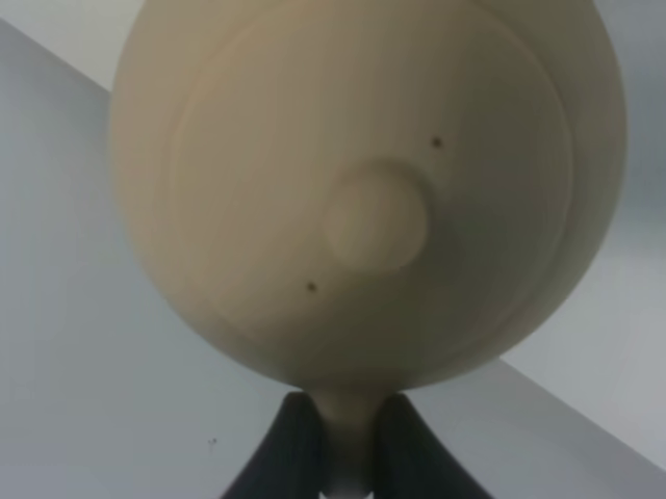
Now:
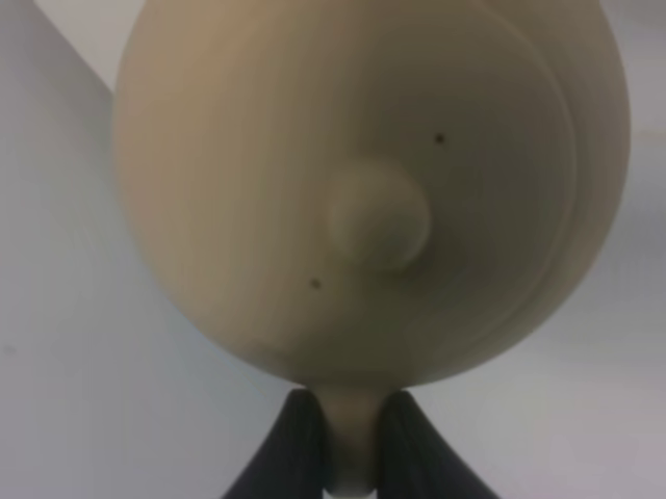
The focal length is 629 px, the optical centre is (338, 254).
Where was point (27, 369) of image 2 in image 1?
[221, 434]
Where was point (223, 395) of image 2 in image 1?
hidden
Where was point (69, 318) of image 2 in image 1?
[244, 380]
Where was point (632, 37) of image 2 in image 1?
out of view
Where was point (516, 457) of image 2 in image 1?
out of view
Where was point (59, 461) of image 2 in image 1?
out of view
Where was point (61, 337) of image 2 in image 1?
[242, 398]
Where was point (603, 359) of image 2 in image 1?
out of view
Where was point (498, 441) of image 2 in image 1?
out of view
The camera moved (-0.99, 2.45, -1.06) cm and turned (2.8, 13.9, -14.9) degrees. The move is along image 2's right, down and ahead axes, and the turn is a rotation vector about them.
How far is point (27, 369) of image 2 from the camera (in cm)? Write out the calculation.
Match in image 1: (221, 434)
Lens distortion: small
Corrected for the turn = (221, 434) rotated by (-2.8, -13.9, 14.9) degrees = (-2, 424)
Disparity in y = 424 − 369 = 55 px
Pixels from centre = 424 − 254 = 170 px
Depth = (focal length × move down − pixels from centre × move ahead) / disparity = (629 × 2.45 − 170 × (-1.06)) / 55 = (1541.05 − (-180.2)) / 55 = 1721.25 / 55 = 31.3 cm
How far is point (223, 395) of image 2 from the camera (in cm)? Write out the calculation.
Match in image 1: hidden, so can't triangulate
Estimated depth ≈ 32.6 cm
